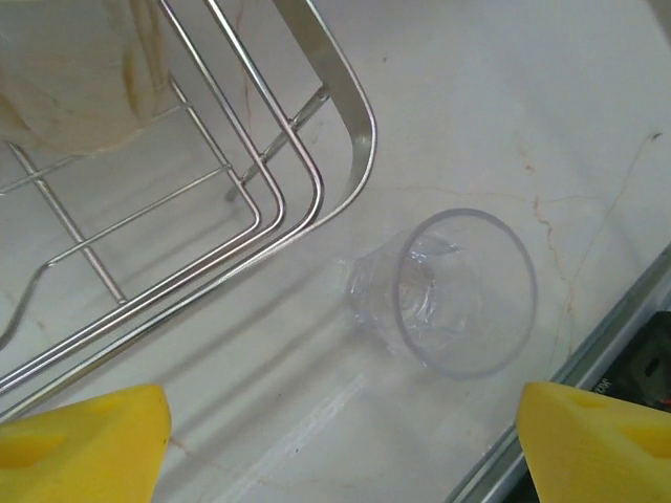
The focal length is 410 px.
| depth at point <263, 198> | 20.3 cm |
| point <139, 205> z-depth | 18.4 cm |
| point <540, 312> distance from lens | 25.3 cm |
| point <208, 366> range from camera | 18.8 cm |
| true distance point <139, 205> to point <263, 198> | 5.6 cm |
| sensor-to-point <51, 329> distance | 16.9 cm |
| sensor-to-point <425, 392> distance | 22.3 cm |
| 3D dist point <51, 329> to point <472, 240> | 21.3 cm |
